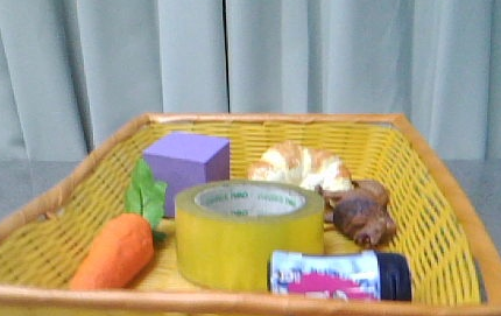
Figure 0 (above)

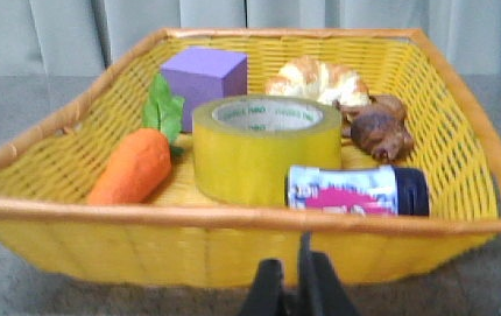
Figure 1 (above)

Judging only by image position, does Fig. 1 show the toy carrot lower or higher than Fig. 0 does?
Higher
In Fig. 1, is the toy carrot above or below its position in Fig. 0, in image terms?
Above
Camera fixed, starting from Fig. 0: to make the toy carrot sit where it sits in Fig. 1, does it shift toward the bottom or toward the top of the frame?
Toward the top
